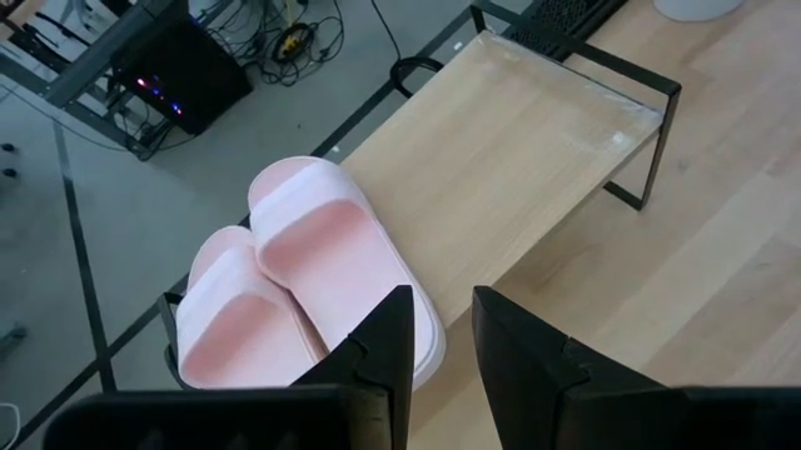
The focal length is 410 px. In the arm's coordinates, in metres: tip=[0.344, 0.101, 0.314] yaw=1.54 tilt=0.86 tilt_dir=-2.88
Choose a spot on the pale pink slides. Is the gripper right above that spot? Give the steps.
Pale pink slides: at (302, 288)
Going straight down, the gripper lands at: (522, 393)
Error right in the picture ≈ -0.149 m
Error up in the picture ≈ 0.069 m
Picture right, in the arm's axes = (cos(yaw), sin(yaw)) = (cos(1.54), sin(1.54)) = (0.031, 1.000)
Picture up, in the arm's axes = (-sin(yaw), cos(yaw)) = (-1.000, 0.031)
Move = error right × picture right + error up × picture up = -0.149 × (0.031, 1.000) + 0.069 × (-1.000, 0.031) = (-0.074, -0.147) m
Target = tip + move = (0.344, 0.101) + (-0.074, -0.147) = (0.270, -0.046) m
Length of the move = √((-0.074)² + (-0.147)²) = 0.165 m
Lined up (within 0.02 m)? 0.165 ≥ 0.02, so no
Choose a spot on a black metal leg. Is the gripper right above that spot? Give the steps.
Black metal leg: at (660, 151)
Going straight down, the gripper lands at: (522, 393)
Error right in the picture ≈ 0.139 m
Error up in the picture ≈ 0.172 m
Picture right, in the arm's axes = (cos(yaw), sin(yaw)) = (cos(1.54), sin(1.54)) = (0.031, 1.000)
Picture up, in the arm's axes = (-sin(yaw), cos(yaw)) = (-1.000, 0.031)
Move = error right × picture right + error up × picture up = 0.139 × (0.031, 1.000) + 0.172 × (-1.000, 0.031) = (-0.168, 0.144) m
Target = tip + move = (0.344, 0.101) + (-0.168, 0.144) = (0.176, 0.245) m
Length of the move = √((-0.168)² + 0.144²) = 0.221 m
Lined up (within 0.02 m)? 0.221 ≥ 0.02, so no
